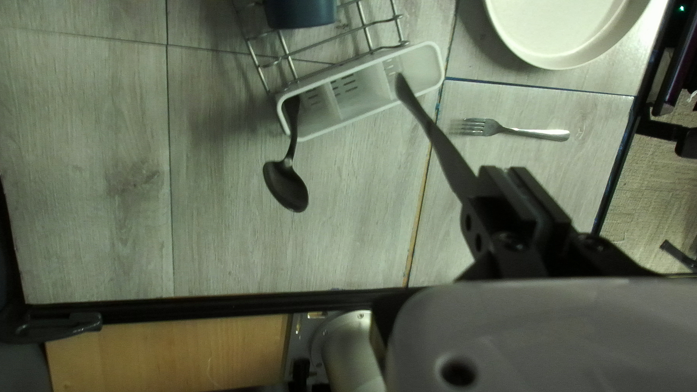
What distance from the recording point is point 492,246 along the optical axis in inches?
4.43

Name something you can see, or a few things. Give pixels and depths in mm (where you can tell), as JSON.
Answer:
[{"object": "dark knife", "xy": [439, 142]}, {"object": "dark spoon", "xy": [286, 186], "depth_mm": 287}, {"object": "white holder", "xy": [359, 89], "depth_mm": 393}]

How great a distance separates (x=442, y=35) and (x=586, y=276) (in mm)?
413

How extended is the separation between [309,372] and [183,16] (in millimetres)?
493

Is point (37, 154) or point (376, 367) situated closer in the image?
point (37, 154)

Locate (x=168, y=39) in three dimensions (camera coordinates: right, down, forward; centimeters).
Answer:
(-17.6, -15.5, 38.8)

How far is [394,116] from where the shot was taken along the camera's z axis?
0.48 metres

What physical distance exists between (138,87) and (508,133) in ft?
1.48

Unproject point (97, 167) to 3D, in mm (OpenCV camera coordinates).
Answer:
(-263, -31, 413)

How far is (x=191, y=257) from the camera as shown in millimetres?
477

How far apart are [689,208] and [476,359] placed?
2.79 meters

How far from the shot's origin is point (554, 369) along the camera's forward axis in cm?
6.4

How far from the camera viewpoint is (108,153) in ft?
1.35

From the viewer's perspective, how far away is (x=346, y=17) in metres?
0.42

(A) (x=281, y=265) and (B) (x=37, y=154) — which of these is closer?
(B) (x=37, y=154)

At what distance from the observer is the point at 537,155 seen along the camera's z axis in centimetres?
55.7

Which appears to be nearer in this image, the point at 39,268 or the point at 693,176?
the point at 39,268

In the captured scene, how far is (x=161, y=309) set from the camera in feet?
1.57
